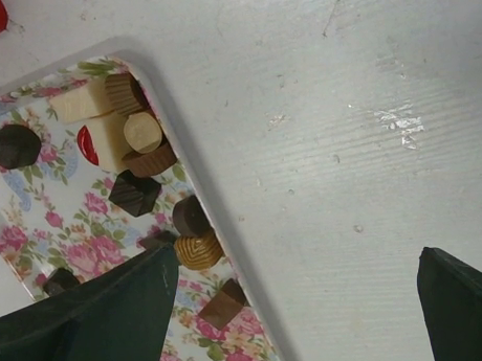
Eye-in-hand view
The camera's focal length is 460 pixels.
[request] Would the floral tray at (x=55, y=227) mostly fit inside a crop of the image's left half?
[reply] yes
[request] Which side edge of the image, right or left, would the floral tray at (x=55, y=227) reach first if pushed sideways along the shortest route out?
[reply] left
